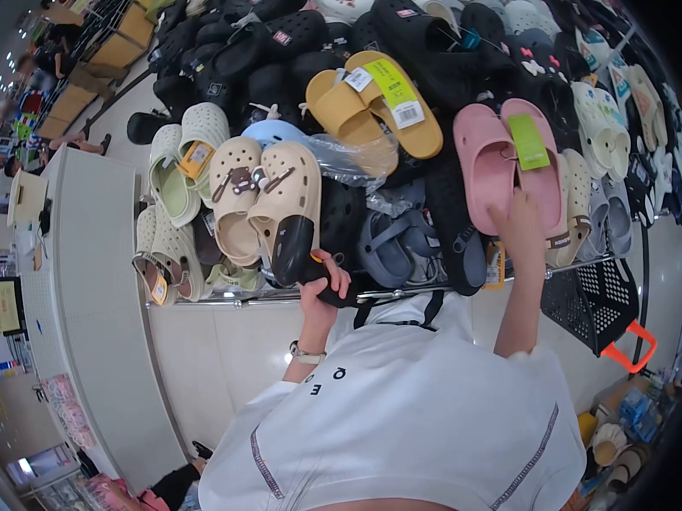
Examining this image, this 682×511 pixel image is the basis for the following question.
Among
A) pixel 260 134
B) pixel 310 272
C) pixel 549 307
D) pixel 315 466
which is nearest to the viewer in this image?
pixel 315 466

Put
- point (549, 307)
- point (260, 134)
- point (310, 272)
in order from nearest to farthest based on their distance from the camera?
point (310, 272), point (260, 134), point (549, 307)

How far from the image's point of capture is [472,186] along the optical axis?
1.276 feet

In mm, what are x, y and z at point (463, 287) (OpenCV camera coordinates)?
(243, 61, 473)

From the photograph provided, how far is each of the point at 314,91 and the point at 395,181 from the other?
252 mm

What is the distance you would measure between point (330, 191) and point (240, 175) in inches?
6.66

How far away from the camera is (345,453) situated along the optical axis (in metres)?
0.155

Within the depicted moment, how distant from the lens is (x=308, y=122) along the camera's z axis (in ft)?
1.771

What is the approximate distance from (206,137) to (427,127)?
1.465ft

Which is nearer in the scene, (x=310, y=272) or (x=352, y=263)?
(x=310, y=272)

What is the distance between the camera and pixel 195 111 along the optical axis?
487mm

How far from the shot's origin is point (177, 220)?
0.518 m

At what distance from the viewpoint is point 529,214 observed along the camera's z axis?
0.275 meters

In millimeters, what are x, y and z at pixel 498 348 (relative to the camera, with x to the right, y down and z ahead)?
(235, 133, 317)

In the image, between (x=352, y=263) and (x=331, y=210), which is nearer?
(x=331, y=210)

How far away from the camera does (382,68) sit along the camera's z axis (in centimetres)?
36.7

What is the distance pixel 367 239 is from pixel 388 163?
0.158m

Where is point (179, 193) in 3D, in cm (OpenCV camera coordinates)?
(-36.2, -14.5, 50.2)

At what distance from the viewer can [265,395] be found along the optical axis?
1.138 ft

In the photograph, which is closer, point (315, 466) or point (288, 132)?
point (315, 466)

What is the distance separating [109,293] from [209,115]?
1659 mm

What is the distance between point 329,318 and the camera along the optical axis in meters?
0.390

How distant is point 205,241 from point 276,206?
0.310m
